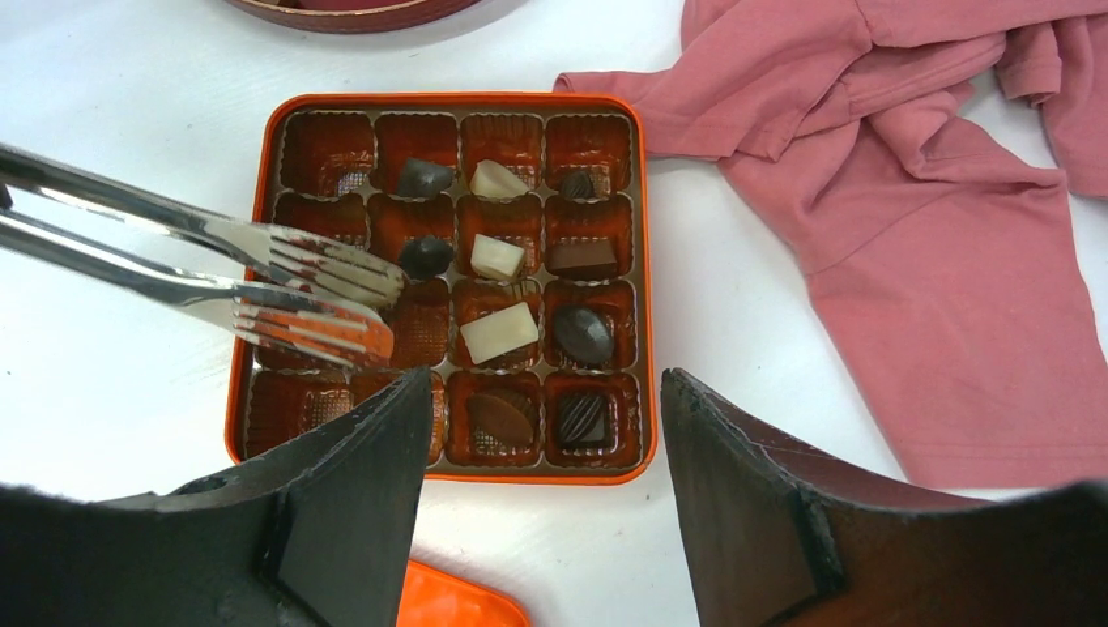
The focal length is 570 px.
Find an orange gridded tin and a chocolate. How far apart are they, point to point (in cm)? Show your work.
Orange gridded tin: at (344, 137), depth ~ 29.0 cm
Chocolate: at (583, 333), depth ~ 27.8 cm
Gap across the image ~ 15.8 cm
Depth gap = 29.0 - 27.8 = 1.2 cm
Distance = sqrt(gap across the image**2 + depth gap**2) = sqrt(15.8**2 + 1.2**2) = 15.8 cm
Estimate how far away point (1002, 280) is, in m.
0.311
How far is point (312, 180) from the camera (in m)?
0.293
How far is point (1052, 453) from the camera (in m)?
0.291
